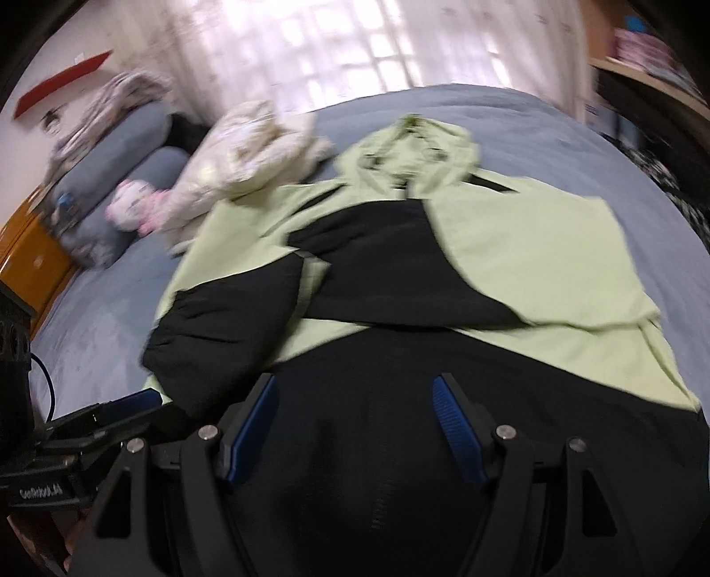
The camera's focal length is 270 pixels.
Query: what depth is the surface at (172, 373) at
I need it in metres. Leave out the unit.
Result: 0.202
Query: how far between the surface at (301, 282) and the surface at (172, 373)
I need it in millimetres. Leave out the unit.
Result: 153
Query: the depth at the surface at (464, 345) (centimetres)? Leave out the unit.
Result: 18.9
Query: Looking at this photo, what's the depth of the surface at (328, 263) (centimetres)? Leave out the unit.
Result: 29.1
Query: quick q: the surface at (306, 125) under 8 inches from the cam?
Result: no
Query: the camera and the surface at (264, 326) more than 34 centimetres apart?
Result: no
